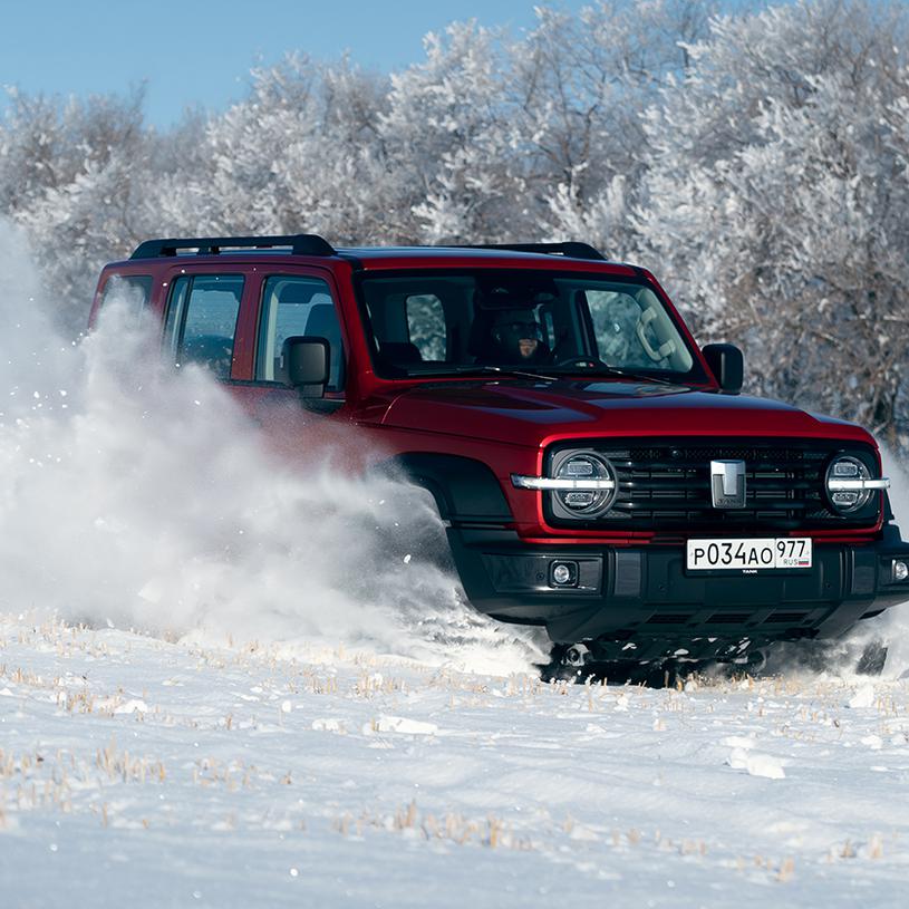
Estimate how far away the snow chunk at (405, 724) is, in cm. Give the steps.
Opposite edges: (373, 722), (438, 729)
Physical size ≈ 21.2 cm
Size in pixels = √((438 − 373)² + (729 − 722)²) = 65 px
Focal length ≈ 3890 px
Depth = focal length × physical size ÷ size in pixels = 3890 × 21.2 ÷ 65 = 1268.7 cm
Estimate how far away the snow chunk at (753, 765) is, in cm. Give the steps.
Opposite edges: (728, 758), (785, 773)
Physical size ≈ 18.3 cm
Size in pixels = √((785 − 728)² + (773 − 758)²) = 59 px
Depth = focal length × physical size ÷ size in pixels = 3890 × 18.3 ÷ 59 = 1206.6 cm
